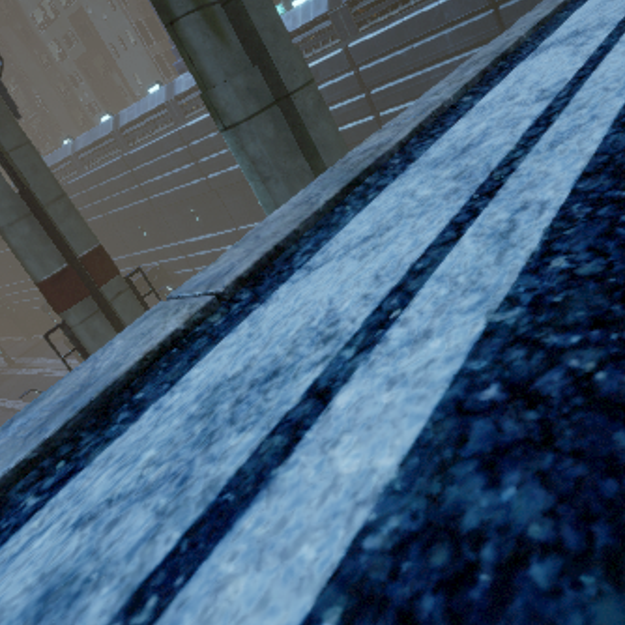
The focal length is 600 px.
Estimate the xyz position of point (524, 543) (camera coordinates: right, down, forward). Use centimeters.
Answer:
(19, 20, 53)

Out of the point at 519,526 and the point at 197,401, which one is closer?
the point at 519,526

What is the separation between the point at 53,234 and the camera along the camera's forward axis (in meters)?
17.9

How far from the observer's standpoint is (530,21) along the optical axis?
3112 mm

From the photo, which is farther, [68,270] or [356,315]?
[68,270]

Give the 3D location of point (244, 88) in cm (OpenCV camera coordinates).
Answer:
(-108, -362, 938)

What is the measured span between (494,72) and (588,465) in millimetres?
2423

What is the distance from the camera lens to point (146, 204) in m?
36.4

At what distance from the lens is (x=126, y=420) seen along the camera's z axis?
1.27 metres

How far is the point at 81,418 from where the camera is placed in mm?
1302

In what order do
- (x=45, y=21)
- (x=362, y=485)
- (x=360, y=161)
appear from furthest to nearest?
(x=45, y=21)
(x=360, y=161)
(x=362, y=485)

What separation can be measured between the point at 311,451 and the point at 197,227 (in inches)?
1392

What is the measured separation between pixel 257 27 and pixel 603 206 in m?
9.96

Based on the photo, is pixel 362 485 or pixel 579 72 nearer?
pixel 362 485

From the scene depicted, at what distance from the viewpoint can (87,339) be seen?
18666 millimetres

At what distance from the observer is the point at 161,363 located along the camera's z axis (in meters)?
1.41

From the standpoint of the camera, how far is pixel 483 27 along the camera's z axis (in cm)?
1828

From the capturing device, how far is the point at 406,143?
6.98 ft

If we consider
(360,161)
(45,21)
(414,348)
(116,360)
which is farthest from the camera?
(45,21)

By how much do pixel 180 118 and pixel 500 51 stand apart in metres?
30.1

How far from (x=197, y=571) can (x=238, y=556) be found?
5 cm

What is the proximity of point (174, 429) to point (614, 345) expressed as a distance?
708 mm

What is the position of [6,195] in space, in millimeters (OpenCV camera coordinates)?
(-8534, -3385, 17178)
